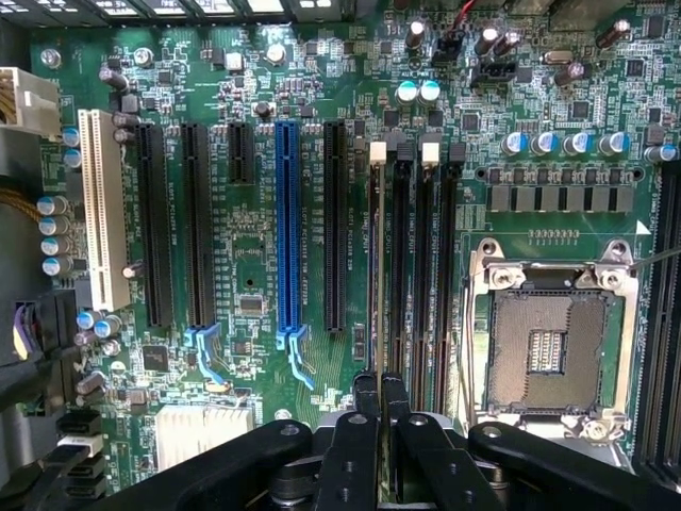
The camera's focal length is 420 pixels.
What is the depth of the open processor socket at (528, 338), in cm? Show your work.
True size ≈ 7.7 cm
Edges: (462, 334), (633, 345)
Apparent size = √((633 - 462)² + (345 - 334)²) = 171 px
Distance = focal length × true size / apparent size = 420 × 7.7 / 171 = 18.9 cm
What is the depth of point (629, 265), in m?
0.18
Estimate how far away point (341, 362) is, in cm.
19.6
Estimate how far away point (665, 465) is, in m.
0.19
